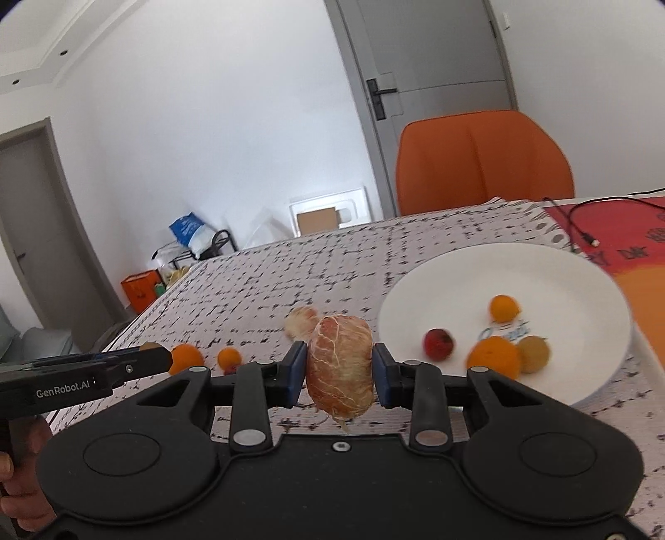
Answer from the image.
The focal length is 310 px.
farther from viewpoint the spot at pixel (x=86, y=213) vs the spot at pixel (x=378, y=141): The spot at pixel (x=86, y=213)
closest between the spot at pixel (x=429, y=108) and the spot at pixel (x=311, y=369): The spot at pixel (x=311, y=369)
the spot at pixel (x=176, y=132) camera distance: 1.7 m
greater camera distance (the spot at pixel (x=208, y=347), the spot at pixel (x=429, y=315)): The spot at pixel (x=208, y=347)
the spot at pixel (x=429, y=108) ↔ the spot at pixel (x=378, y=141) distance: 0.3 m
